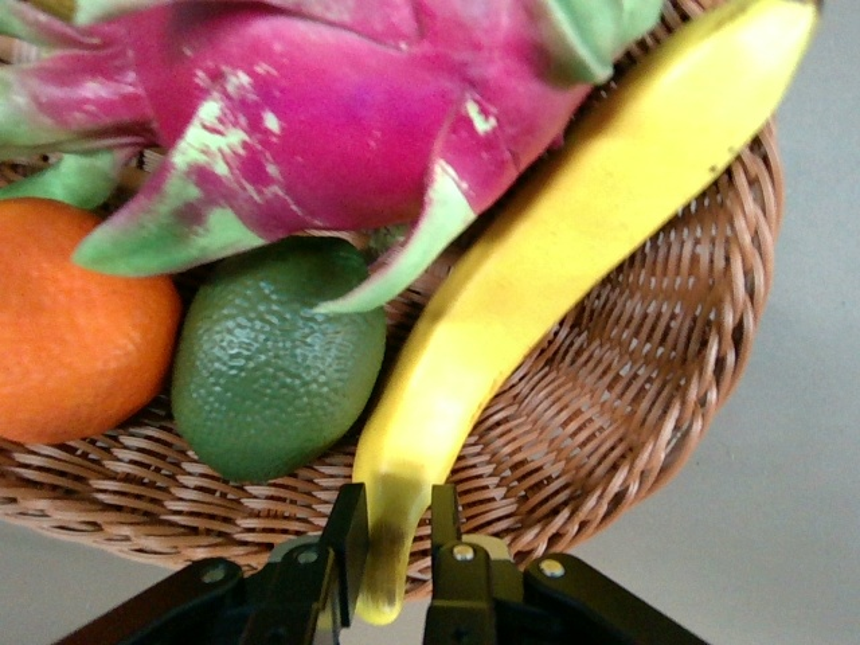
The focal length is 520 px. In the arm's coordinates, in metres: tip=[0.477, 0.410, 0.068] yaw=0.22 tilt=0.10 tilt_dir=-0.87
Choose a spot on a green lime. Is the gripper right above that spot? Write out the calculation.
Green lime: at (276, 355)
Where the gripper would land: (399, 513)
Error right in the image: about -0.033 m
Error up in the image: about 0.054 m
Image right, in the arm's axes = (cos(yaw), sin(yaw)) = (cos(0.22), sin(0.22)) = (0.976, 0.218)
Image up, in the arm's axes = (-sin(yaw), cos(yaw)) = (-0.218, 0.976)
Move = error right * image right + error up * image up = -0.033 * (0.976, 0.218) + 0.054 * (-0.218, 0.976) = (-0.044, 0.046) m
Goal = tip + move = (0.477, 0.410) + (-0.044, 0.046) = (0.433, 0.456) m
Length of the move = sqrt((-0.044)^2 + 0.046^2) = 0.064 m
Lined up (within 0.02 m)? 0.064 >= 0.02, so no
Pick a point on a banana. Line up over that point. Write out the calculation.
Banana: at (578, 242)
Where the gripper would land: (399, 513)
Error right in the image: about 0.052 m
Error up in the image: about 0.084 m
Image right, in the arm's axes = (cos(yaw), sin(yaw)) = (cos(0.22), sin(0.22)) = (0.976, 0.218)
Image up, in the arm's axes = (-sin(yaw), cos(yaw)) = (-0.218, 0.976)
Move = error right * image right + error up * image up = 0.052 * (0.976, 0.218) + 0.084 * (-0.218, 0.976) = (0.032, 0.093) m
Goal = tip + move = (0.477, 0.410) + (0.032, 0.093) = (0.509, 0.503) m
Length of the move = sqrt(0.032^2 + 0.093^2) = 0.098 m
Already lined up (within 0.02 m)? 0.098 >= 0.02, so no
